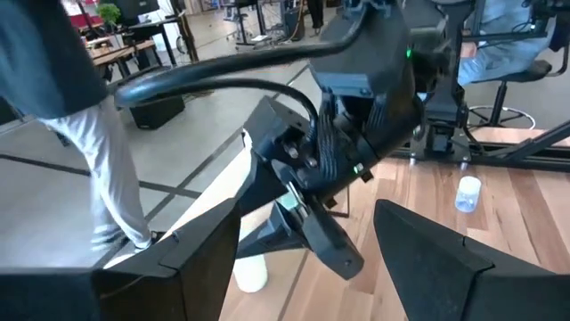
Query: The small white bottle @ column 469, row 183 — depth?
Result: Relative to the camera, the small white bottle @ column 469, row 183 sits at a depth of 0.504 m.
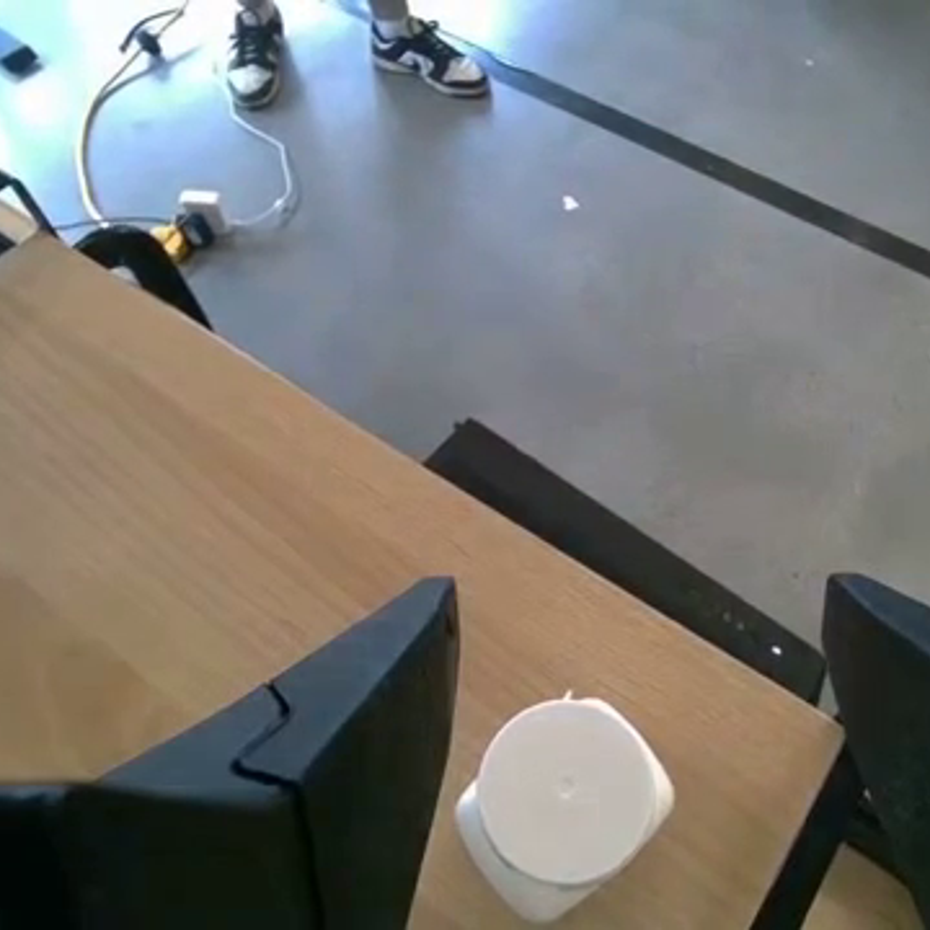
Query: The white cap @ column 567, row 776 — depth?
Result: Relative to the camera, the white cap @ column 567, row 776 sits at a depth of 0.183 m.
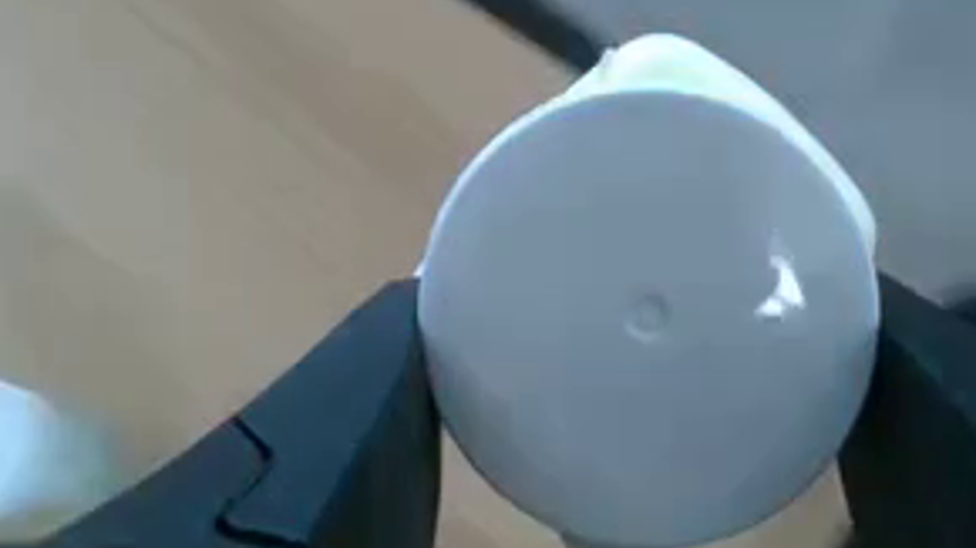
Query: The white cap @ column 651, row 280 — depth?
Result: Relative to the camera, the white cap @ column 651, row 280 sits at a depth of 0.089 m.
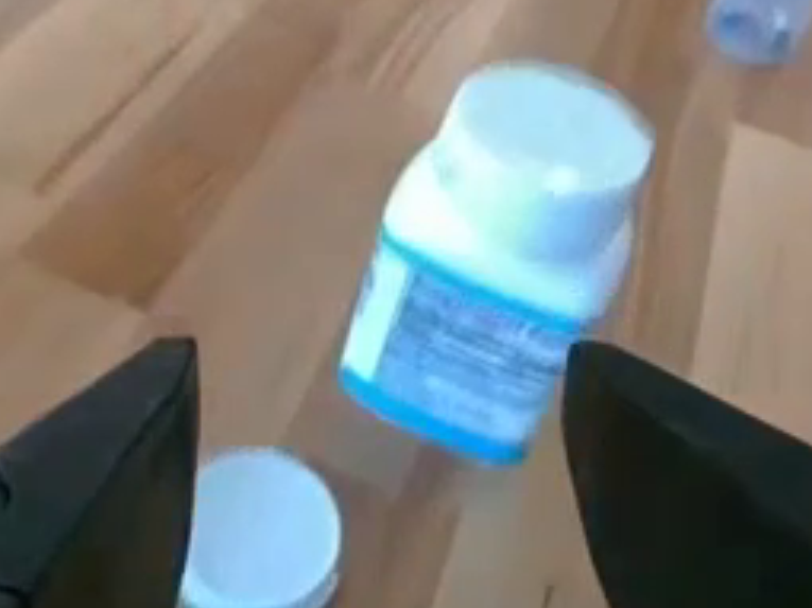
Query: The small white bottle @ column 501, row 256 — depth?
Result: Relative to the camera, the small white bottle @ column 501, row 256 sits at a depth of 0.198 m.
